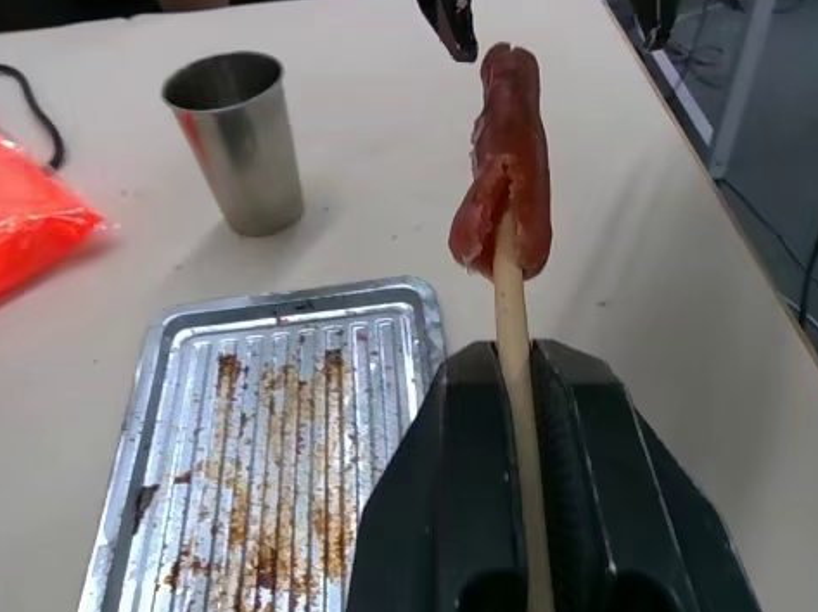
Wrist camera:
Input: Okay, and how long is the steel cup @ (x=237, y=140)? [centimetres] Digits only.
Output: 9.6
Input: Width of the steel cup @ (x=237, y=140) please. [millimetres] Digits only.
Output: 51
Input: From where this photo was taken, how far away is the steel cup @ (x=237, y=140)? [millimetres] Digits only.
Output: 328
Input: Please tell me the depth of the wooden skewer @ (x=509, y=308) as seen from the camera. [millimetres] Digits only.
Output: 100
